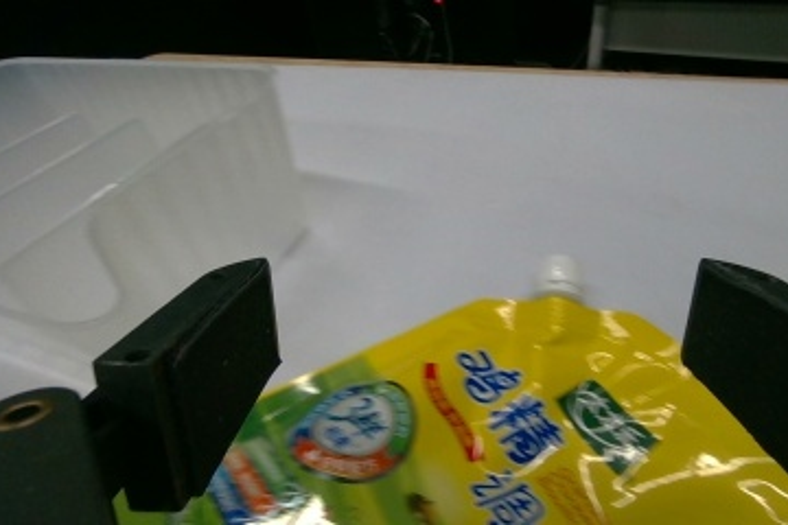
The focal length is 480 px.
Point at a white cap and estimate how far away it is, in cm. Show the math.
Location: (559, 276)
Edge pixels: (539, 274), (578, 278)
Span in the image = √((578 − 539)² + (278 − 274)²) = 39 px
Physical span ≈ 1.7 cm
Depth = focal length × physical span ÷ span in the image = 480 × 1.7 ÷ 39 = 20.9 cm
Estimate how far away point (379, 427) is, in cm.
15.8
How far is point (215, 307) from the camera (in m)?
0.074
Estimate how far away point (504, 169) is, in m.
0.310
